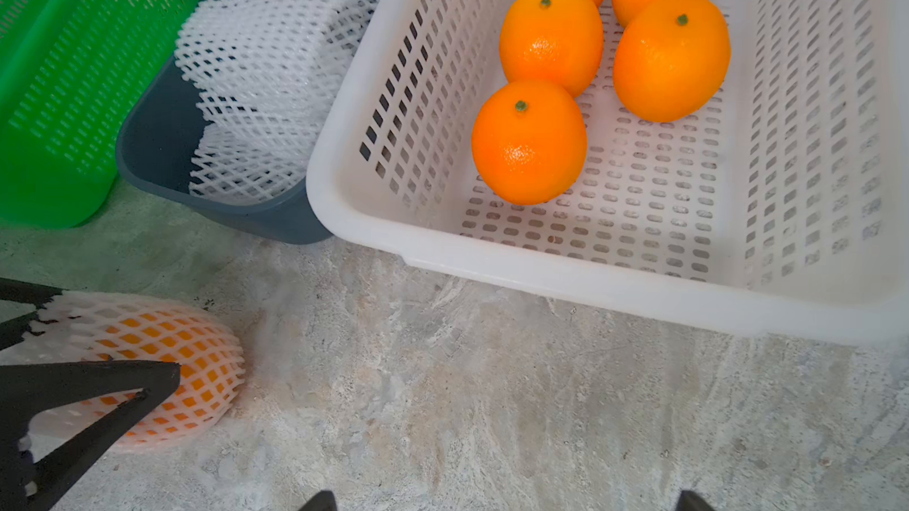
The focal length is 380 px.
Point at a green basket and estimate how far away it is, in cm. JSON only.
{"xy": [71, 32], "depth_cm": 29.1}
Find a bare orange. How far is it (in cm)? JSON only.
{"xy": [674, 50], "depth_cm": 24.5}
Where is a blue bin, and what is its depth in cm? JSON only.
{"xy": [162, 126], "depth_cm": 28.6}
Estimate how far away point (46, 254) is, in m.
0.33
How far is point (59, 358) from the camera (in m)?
0.18
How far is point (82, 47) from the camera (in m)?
0.30
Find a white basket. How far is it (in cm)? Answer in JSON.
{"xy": [750, 218], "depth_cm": 24.3}
